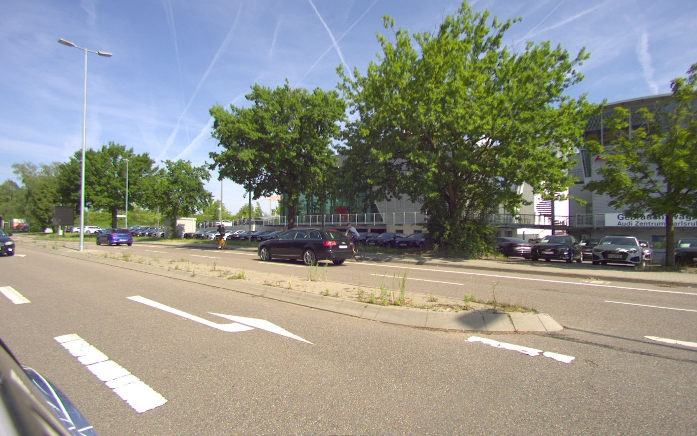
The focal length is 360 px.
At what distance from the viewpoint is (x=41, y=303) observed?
6.80 meters

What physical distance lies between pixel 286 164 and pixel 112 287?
55.6 feet

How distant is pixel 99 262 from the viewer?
13.9 m

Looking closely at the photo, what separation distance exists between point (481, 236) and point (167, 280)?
15.8 m

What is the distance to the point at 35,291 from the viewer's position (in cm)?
819

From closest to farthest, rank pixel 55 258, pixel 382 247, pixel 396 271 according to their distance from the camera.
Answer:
pixel 396 271, pixel 55 258, pixel 382 247

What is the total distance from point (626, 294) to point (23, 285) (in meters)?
14.9

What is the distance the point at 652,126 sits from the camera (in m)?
13.9

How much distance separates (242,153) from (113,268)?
10947 mm

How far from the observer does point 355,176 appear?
21417 millimetres

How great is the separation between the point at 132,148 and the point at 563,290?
206ft

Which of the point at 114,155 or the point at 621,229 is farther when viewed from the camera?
the point at 114,155

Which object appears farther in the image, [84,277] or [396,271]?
[396,271]

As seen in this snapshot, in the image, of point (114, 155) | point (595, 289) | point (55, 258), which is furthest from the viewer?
point (114, 155)

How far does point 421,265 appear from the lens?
16.1 meters

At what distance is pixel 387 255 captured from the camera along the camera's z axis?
64.9 ft

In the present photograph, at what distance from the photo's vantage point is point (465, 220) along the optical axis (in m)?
20.2

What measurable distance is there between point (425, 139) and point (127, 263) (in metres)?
14.3

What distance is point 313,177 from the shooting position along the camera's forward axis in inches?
985

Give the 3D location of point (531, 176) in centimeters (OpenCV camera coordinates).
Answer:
(745, -154, 1432)

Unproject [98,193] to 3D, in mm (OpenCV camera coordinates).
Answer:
(-35462, -3304, 52562)

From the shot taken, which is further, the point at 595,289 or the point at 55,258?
the point at 55,258

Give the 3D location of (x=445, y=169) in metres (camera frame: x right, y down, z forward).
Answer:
(5.30, -2.38, 18.81)
